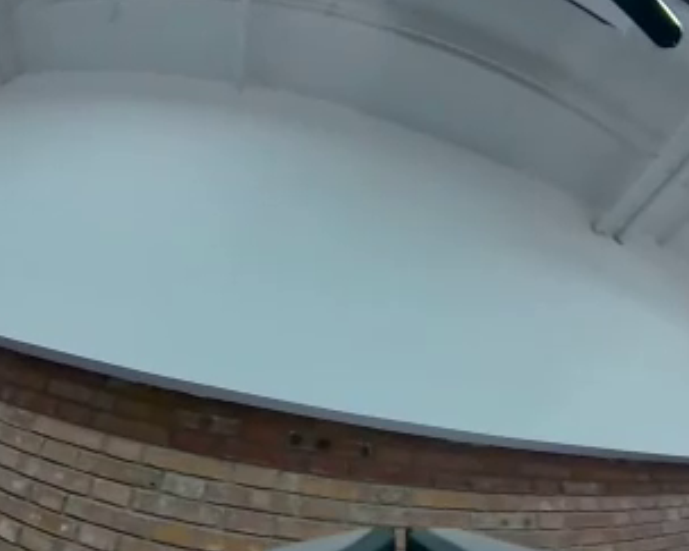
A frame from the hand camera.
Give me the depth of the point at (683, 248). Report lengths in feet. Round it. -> Roughly 6 feet.
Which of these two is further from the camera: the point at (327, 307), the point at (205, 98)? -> The point at (205, 98) sits farther back.
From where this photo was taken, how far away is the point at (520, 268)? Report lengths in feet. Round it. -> The point at (520, 268) sits about 4 feet away.
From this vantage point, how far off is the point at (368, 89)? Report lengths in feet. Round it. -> Depth: 6 feet.
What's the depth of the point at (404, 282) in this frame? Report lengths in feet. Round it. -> Depth: 4 feet.
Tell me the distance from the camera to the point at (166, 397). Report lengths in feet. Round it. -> Roughly 3 feet.
